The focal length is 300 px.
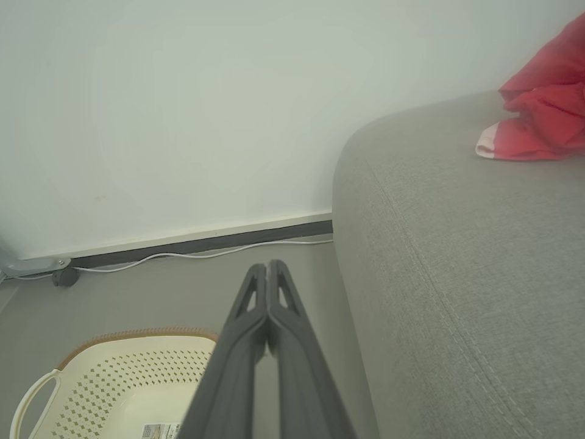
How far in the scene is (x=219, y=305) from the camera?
0.67 meters

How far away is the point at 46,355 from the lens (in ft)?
2.02

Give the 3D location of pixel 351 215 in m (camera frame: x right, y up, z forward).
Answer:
(0.075, 0.005, 0.411)

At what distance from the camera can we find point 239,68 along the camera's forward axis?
57.4 centimetres

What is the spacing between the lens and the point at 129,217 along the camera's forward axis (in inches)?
29.95

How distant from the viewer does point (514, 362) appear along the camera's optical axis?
0.17 metres

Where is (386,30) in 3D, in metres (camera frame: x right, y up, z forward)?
(0.160, 0.327, 0.558)

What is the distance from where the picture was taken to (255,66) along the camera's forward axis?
0.57 meters

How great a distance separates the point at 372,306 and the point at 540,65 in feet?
0.87

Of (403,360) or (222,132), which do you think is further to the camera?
(222,132)

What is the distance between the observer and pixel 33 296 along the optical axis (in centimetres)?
78.2

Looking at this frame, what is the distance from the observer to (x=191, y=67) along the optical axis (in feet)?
1.85

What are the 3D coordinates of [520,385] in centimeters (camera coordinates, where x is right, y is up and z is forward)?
(12.5, -9.0, 16.6)

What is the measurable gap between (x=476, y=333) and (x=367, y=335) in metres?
0.17

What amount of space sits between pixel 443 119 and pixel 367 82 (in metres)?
0.25

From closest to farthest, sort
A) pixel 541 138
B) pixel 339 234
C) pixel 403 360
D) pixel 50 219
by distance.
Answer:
pixel 403 360 < pixel 541 138 < pixel 339 234 < pixel 50 219

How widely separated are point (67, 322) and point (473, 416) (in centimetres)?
86.5

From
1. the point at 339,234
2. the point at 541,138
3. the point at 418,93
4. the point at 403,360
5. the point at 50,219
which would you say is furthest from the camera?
the point at 50,219

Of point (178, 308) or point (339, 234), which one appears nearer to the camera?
point (339, 234)

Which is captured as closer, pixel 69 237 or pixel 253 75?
pixel 253 75

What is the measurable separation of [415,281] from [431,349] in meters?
0.06

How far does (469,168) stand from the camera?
0.31m

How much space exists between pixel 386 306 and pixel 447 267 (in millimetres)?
67
